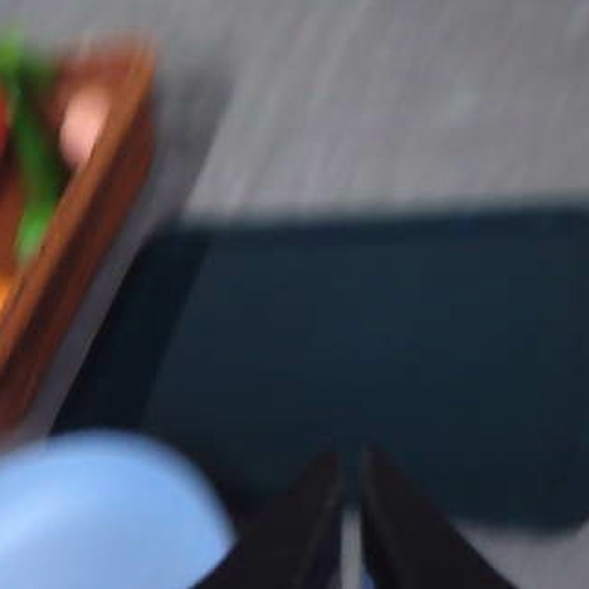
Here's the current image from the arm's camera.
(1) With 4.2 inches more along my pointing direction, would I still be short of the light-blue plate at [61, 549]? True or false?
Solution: True.
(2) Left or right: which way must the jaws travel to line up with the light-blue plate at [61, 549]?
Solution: Left.
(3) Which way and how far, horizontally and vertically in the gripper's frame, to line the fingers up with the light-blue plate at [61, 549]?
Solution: Left: 5.1 inches, down: 7.1 inches.
